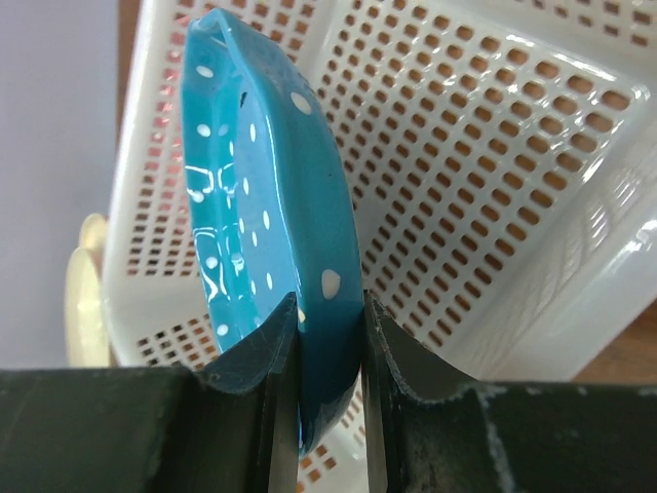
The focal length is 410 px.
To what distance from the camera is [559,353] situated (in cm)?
18.9

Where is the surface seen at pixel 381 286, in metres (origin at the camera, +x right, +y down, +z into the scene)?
(0.028, 0.021, 0.254)

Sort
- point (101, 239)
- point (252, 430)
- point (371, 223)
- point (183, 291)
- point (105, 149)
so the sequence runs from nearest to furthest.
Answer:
point (252, 430) → point (371, 223) → point (183, 291) → point (101, 239) → point (105, 149)

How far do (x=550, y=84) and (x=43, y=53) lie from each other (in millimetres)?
588

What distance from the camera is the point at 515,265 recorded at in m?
0.200

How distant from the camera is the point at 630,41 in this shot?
0.153 metres

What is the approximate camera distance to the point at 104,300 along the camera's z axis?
0.318 meters

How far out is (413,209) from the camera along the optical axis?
0.232 meters

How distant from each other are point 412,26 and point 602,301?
17.0 cm

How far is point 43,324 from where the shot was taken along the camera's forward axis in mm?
592

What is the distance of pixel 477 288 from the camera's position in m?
0.212

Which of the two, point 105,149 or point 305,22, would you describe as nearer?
point 305,22

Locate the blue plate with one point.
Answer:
[257,205]

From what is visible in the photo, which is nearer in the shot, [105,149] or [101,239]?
[101,239]

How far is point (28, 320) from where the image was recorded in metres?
0.576

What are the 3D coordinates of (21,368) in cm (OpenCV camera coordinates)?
(-46.6, 17.0, 58.9)

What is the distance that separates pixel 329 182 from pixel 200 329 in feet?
0.840
